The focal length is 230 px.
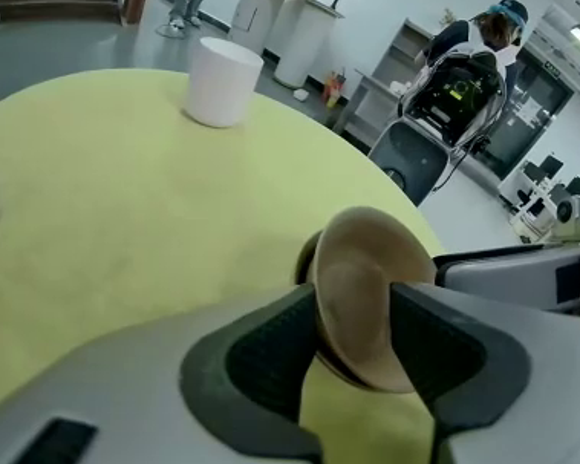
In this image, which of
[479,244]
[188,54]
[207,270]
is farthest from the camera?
[479,244]

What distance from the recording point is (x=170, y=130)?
0.791ft

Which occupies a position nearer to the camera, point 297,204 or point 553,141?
point 297,204

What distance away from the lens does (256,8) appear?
4.817ft

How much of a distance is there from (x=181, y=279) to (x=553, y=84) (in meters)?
5.10

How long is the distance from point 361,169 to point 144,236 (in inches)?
12.73

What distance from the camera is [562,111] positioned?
5.750ft

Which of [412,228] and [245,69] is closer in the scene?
[245,69]

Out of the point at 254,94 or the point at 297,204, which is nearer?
the point at 297,204

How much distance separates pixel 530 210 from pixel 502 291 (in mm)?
4274

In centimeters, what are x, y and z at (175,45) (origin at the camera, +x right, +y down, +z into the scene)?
(-102.4, -138.9, 145.5)

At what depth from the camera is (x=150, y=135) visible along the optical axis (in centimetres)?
22.5

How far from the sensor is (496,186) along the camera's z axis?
314.2 centimetres

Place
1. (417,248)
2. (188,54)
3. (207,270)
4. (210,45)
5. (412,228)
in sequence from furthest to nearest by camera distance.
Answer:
(188,54), (412,228), (210,45), (207,270), (417,248)

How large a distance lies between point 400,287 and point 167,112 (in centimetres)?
30.8

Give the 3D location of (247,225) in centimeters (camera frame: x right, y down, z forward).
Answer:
(-3.8, -0.5, 21.0)

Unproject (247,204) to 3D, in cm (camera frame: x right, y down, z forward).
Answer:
(-4.1, -2.5, 22.5)

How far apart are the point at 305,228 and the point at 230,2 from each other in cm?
322.7

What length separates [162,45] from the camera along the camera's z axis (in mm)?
1372

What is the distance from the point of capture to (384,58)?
1.42 metres

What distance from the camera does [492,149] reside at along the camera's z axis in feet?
9.80

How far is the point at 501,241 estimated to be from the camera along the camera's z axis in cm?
210.9

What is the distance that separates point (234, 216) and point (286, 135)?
18.8 centimetres
